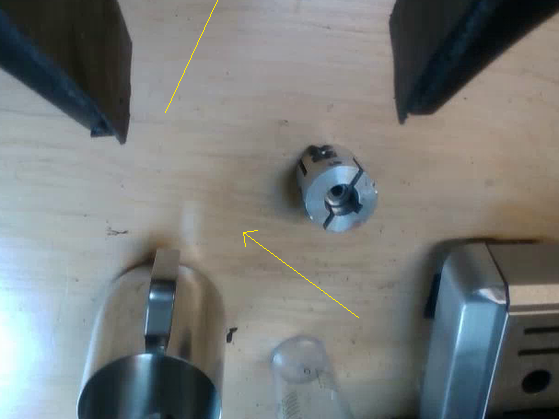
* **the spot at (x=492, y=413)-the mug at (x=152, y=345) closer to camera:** the mug at (x=152, y=345)
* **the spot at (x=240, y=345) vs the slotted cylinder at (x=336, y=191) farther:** the spot at (x=240, y=345)
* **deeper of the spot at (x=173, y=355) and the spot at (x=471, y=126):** the spot at (x=471, y=126)
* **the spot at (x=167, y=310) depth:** 0.278 meters
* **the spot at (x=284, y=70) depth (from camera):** 0.315 meters
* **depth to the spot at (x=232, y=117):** 0.323 meters
